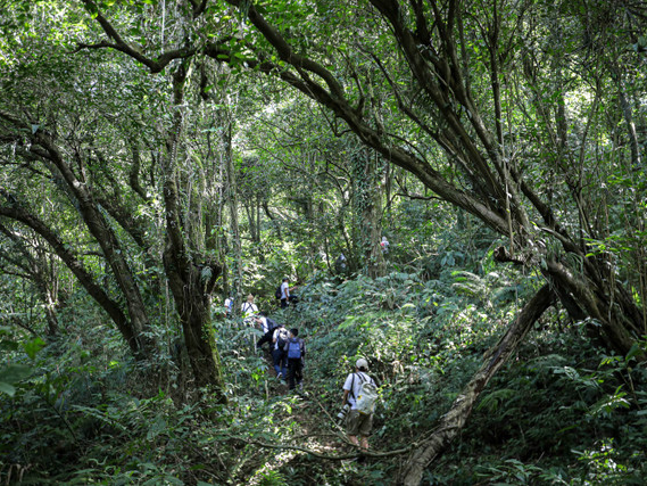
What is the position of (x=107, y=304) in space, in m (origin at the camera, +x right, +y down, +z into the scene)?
(-4.42, 1.25, 9.28)

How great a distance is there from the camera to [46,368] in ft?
15.2

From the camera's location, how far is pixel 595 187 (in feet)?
17.8

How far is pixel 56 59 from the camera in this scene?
7.37 metres

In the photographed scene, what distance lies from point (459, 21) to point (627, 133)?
2.86 m

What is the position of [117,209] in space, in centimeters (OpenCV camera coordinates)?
(-511, -82, 1129)

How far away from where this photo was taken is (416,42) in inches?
197

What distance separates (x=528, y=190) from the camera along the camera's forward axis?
5589 millimetres

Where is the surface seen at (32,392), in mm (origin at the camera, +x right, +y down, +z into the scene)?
(-2482, 1270, 3854)

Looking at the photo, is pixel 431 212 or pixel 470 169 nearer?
pixel 470 169

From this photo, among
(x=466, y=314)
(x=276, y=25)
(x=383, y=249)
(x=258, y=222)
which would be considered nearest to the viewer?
(x=276, y=25)

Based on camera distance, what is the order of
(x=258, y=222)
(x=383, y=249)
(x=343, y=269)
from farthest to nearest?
(x=258, y=222) → (x=343, y=269) → (x=383, y=249)

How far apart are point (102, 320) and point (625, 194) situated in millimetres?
11404

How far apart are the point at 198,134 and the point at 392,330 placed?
5287mm

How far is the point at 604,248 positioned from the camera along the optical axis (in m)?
4.70

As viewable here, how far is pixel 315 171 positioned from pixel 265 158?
2.04 metres

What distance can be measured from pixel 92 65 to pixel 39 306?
9053mm

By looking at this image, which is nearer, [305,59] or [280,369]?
[305,59]

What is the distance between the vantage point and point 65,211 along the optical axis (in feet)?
42.0

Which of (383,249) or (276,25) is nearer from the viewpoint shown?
(276,25)

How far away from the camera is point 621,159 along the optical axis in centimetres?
518

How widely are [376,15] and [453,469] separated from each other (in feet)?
20.3

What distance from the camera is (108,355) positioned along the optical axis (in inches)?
370
